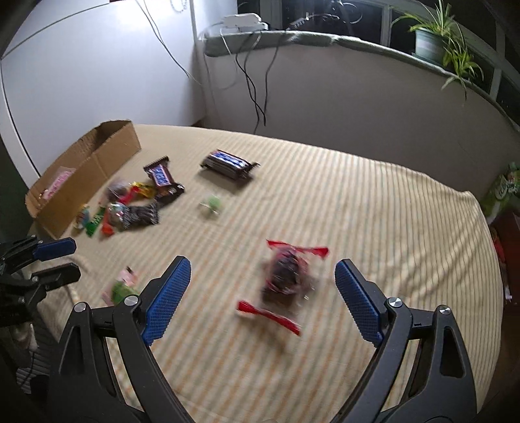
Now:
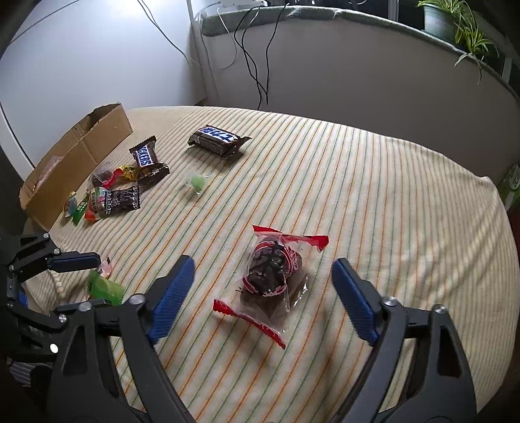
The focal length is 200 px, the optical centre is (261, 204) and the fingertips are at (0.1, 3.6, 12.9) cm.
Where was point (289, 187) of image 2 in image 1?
[294, 208]
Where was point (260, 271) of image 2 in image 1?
[278, 275]
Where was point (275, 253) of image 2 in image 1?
[289, 260]
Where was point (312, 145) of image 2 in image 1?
[312, 171]
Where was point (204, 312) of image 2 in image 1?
[228, 312]
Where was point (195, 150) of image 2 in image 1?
[208, 172]
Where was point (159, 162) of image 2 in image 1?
[175, 182]
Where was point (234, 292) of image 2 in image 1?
[256, 294]
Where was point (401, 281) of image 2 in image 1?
[388, 282]
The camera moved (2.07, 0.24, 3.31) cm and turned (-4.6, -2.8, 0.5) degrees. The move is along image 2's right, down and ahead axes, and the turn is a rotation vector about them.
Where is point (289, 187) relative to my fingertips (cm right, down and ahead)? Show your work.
In image 1: (294, 208)
Lens distortion: small
Corrected for the turn = (294, 208) rotated by (4.6, 2.8, -0.5) degrees = (304, 192)
Shift in x = 304 - 289 = 15 px
Pixels from centre = 304 - 261 = 43 px
Depth = (focal length · move right - pixels from centre · move ahead) / shift = (200 · 2.07 - 43 · 3.31) / 15 = (414 - 142.33) / 15 = 271.67 / 15 = 18.1 cm
Right of the camera = (x - centre x) · depth / focal length = (289 - 261) · 18.1 / 200 = 2.5 cm
Down from the camera = (y - centre y) · depth / focal length = (187 - 204) · 18.1 / 200 = -1.5 cm
From the fingertips = (right, down, depth) - fingertips = (2.5, -1.5, 18.1) - (0.1, 3.6, 12.9) = (2.4, -5.1, 5.2) cm
Would closing now pinch that exact spot? no
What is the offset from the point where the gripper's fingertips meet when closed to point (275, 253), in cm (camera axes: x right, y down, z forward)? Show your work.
In image 1: (289, 260)
Lens distortion: small
Corrected for the turn = (289, 260) rotated by (4.6, 2.8, -0.5) degrees = (299, 243)
Shift in x = 299 - 275 = 24 px
Pixels from centre = 299 - 261 = 38 px
Depth = (focal length · move right - pixels from centre · move ahead) / shift = (200 · 2.07 - 38 · 3.31) / 24 = (414 - 125.78) / 24 = 288.22 / 24 = 12.0 cm
Right of the camera = (x - centre x) · depth / focal length = (275 - 261) · 12.0 / 200 = 0.8 cm
Down from the camera = (y - centre y) · depth / focal length = (253 - 204) · 12.0 / 200 = 2.9 cm
From the fingertips = (right, down, depth) - fingertips = (0.8, 2.9, 12.0) - (0.1, 3.6, 12.9) = (0.7, -0.7, -0.9) cm
Would closing now pinch that exact spot? yes
